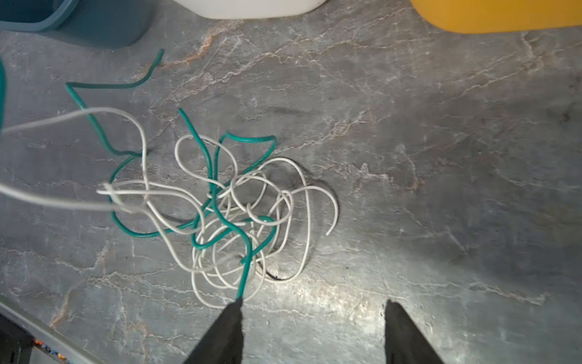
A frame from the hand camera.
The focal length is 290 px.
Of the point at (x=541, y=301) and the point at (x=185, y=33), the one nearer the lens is the point at (x=541, y=301).
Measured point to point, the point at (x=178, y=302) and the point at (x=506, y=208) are 0.237 m apart.
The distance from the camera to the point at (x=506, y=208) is 0.151 m.
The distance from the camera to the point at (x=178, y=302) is 0.247 m.
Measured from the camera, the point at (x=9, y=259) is 0.348 m away.
